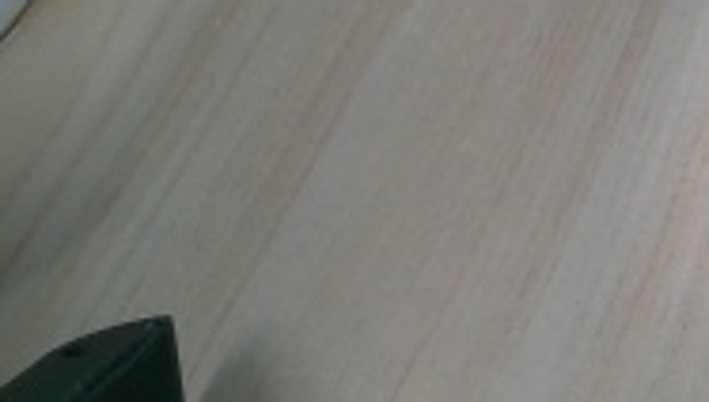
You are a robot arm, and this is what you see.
The depth of the spot at (x=585, y=138) is 12 centimeters.
As far as I can tell, the spot at (x=267, y=293) is 11 centimeters from the camera.
The distance between the camera and the spot at (x=559, y=343) comes out to 10 centimeters.
The spot at (x=449, y=146) is at a depth of 12 centimeters.
Seen from the camera, the spot at (x=396, y=274) lies at a depth of 11 centimeters.
The camera sees the spot at (x=96, y=43) at a depth of 14 centimeters.
Between the spot at (x=267, y=293) and the spot at (x=449, y=146), the distance is 3 centimeters.
